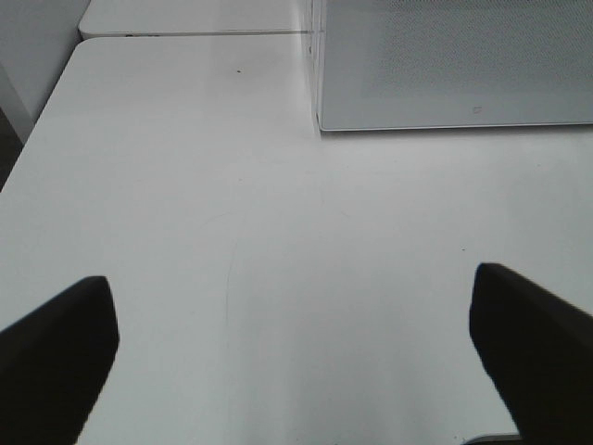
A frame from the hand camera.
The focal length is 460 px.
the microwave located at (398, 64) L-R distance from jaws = 10.9 centimetres to the right
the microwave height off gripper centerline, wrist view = 3.8 centimetres up
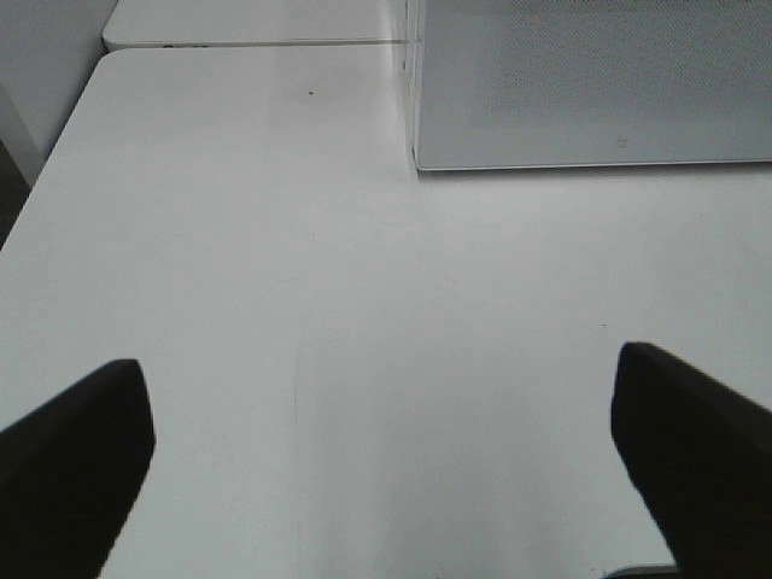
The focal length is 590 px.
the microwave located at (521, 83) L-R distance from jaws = 11.1 centimetres to the right
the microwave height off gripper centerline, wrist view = 3.8 centimetres up
